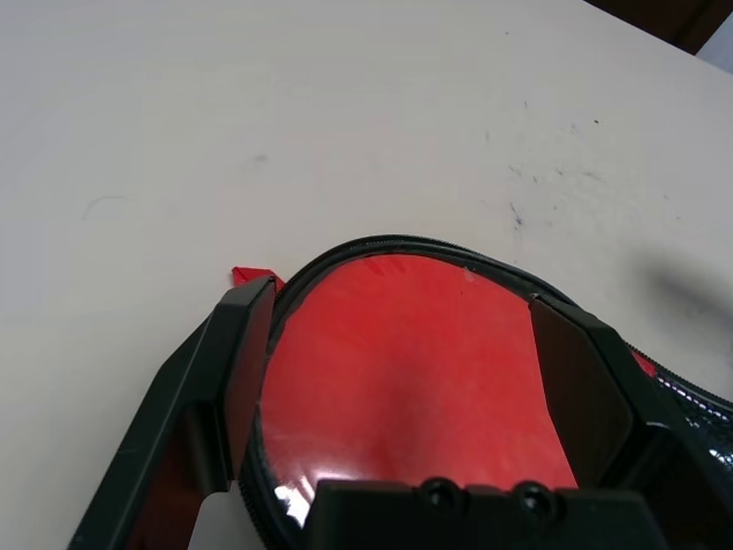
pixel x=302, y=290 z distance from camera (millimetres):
189
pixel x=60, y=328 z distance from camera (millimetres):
167
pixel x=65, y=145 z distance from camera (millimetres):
218
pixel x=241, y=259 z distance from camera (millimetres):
204
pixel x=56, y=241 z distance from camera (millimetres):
188
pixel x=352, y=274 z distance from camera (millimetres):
199
